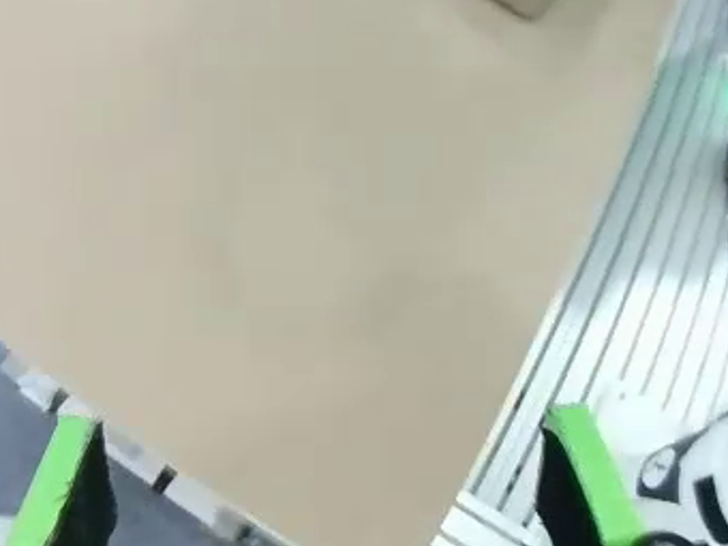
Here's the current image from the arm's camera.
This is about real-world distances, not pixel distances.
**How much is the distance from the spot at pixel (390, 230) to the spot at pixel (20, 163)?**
Around 0.279 meters, point to point.

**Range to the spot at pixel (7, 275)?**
Approximately 0.489 meters.

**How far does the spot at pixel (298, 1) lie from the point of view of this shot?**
It's roughly 0.650 meters from the lens.

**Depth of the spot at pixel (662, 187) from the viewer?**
Approximately 0.892 meters.

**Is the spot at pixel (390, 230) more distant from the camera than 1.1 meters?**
No

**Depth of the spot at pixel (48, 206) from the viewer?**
About 0.514 meters.

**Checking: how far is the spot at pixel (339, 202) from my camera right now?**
Approximately 0.584 meters.

